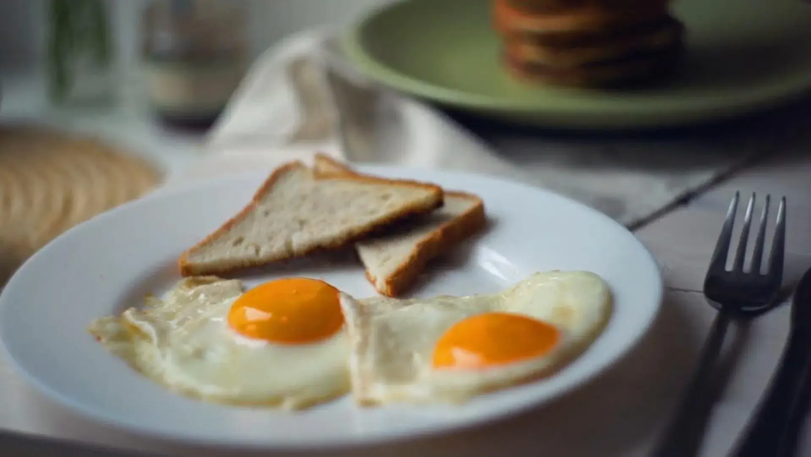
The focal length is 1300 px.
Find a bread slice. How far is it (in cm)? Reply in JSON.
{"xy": [307, 218], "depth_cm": 55.1}
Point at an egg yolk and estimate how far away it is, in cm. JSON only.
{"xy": [494, 342], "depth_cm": 42.4}
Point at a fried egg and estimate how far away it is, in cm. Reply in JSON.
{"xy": [472, 339], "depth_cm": 42.4}
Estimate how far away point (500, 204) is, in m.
0.55
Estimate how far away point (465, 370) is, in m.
0.41
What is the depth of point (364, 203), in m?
0.56
